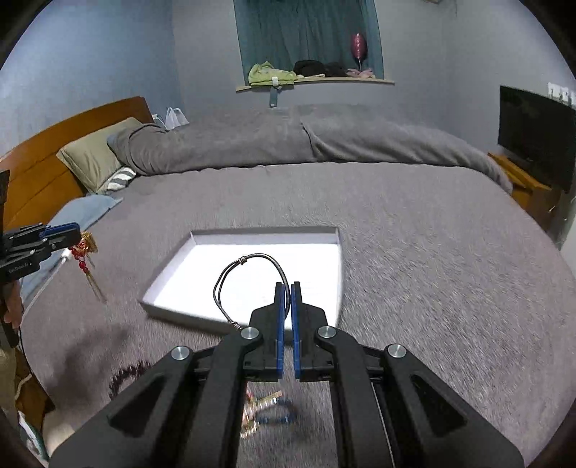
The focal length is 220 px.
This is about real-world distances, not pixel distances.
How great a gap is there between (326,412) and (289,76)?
2388 millimetres

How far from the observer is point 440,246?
319mm

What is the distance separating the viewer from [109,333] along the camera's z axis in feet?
0.832

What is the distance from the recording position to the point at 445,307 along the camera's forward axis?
0.225 metres

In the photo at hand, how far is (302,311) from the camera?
3.87 inches

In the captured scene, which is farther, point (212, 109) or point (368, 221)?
point (212, 109)

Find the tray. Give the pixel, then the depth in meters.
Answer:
(266, 237), 0.392 meters

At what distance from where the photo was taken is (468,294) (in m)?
0.227

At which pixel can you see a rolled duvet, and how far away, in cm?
[288,144], 74.2 cm

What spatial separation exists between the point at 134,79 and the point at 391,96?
2456 millimetres

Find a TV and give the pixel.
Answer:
(536, 133)

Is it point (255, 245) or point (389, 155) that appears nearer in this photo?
point (255, 245)

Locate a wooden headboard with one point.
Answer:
(43,158)

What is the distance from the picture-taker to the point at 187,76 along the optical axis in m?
1.819

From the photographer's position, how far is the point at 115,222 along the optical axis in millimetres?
603

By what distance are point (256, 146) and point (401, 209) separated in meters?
0.570

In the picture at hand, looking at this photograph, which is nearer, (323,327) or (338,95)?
(323,327)

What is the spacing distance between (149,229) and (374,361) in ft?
2.006

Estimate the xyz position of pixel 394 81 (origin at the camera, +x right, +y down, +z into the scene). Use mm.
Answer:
(1099, -1552, 1624)

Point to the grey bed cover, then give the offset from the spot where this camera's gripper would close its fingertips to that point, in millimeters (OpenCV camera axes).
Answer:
(414, 234), offset (236, -40, 229)

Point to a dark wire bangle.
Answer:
(230, 273)

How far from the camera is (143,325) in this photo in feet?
0.895

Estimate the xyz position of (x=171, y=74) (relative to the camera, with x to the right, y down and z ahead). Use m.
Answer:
(-1.221, -1.732, 1.666)
